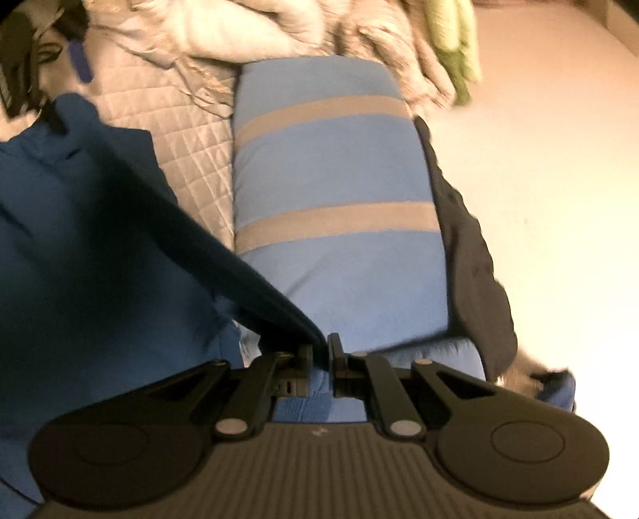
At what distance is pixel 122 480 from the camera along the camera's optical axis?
3.4 centimetres

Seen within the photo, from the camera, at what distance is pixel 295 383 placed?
0.10 metres

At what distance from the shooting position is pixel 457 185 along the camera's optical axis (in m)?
0.71

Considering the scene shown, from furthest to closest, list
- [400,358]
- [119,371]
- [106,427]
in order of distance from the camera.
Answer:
[400,358]
[119,371]
[106,427]

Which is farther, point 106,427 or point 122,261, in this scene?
point 122,261

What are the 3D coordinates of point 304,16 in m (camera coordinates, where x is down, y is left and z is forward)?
(-0.450, 0.025, 0.393)

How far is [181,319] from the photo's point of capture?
0.29 metres

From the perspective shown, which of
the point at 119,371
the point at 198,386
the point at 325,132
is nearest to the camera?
the point at 198,386

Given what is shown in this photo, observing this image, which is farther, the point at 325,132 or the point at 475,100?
the point at 475,100

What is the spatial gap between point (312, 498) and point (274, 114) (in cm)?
50.9

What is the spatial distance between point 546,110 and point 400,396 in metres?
1.00

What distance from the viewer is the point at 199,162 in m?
0.43

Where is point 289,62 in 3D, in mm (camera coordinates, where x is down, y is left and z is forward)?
(-391, 54, 467)

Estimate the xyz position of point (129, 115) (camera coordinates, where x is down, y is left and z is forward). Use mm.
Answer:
(-205, 251, 301)

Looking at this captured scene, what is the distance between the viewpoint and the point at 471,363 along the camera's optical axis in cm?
34.7

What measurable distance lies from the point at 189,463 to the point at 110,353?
0.23 meters

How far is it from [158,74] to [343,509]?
0.54 metres

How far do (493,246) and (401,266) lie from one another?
404 mm

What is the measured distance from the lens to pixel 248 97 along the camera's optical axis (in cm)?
46.8

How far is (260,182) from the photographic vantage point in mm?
434

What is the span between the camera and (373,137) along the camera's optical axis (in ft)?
1.39

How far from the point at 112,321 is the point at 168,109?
1.106ft

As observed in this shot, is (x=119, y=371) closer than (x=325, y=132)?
Yes
